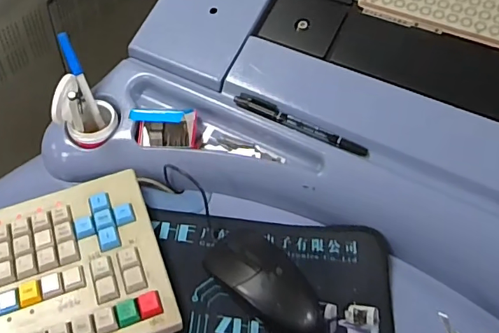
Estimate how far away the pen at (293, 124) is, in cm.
46.8
